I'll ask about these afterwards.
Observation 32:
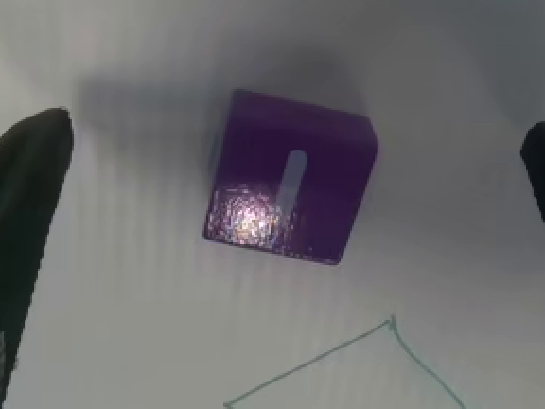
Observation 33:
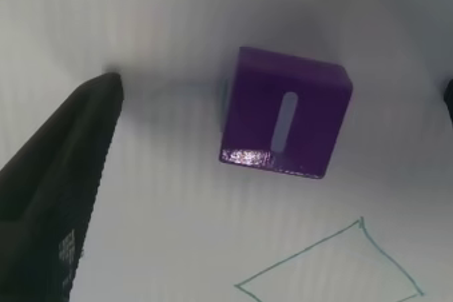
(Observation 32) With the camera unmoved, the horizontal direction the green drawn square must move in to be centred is left.
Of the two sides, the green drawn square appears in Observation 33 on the right.
